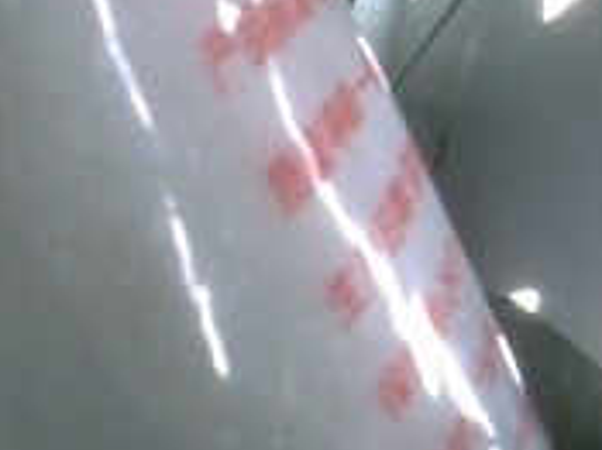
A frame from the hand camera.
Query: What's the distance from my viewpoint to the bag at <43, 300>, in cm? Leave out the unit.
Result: 4.9
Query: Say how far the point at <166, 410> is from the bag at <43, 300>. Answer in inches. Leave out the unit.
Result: 0.5
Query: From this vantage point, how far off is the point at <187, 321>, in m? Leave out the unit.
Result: 0.053
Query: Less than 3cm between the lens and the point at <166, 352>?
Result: Nope
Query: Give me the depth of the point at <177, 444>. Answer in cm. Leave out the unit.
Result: 5.4
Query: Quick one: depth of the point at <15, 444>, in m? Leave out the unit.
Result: 0.050
